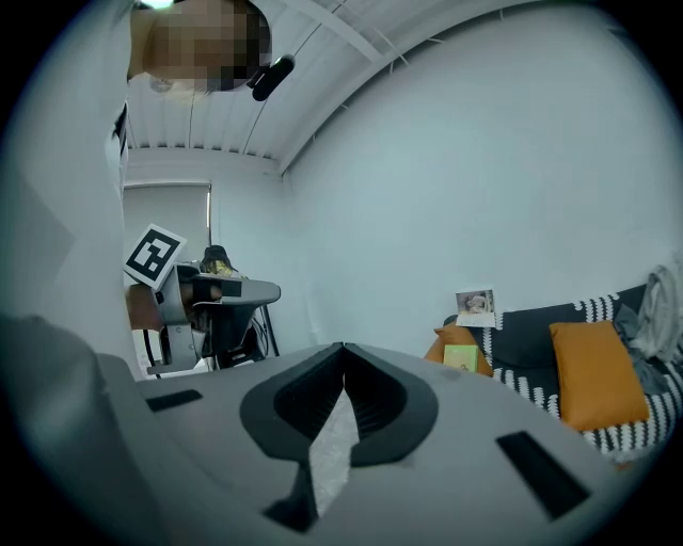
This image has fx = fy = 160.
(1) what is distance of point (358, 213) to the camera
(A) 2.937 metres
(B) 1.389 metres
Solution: B
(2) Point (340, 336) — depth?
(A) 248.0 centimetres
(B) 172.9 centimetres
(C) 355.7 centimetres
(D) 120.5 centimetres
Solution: B
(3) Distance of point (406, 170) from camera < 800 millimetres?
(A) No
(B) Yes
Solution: A
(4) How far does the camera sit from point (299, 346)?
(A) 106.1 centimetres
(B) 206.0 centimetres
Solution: B
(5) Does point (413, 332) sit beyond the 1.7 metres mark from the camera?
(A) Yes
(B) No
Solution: B
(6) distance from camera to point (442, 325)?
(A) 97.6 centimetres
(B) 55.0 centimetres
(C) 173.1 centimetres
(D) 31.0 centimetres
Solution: A
